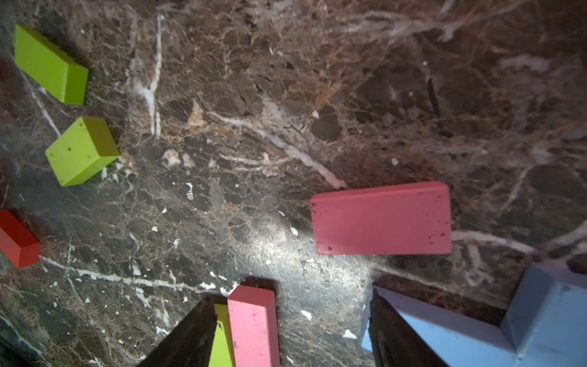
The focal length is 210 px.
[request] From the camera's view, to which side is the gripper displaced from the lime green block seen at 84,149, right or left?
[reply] right
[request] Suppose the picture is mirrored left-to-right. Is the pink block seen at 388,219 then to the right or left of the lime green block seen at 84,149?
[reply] left
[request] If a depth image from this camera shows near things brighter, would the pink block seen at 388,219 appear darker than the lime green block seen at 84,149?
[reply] no
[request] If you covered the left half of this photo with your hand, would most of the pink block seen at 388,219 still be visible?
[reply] yes
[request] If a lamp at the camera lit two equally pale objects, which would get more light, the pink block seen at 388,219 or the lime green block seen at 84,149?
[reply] the pink block
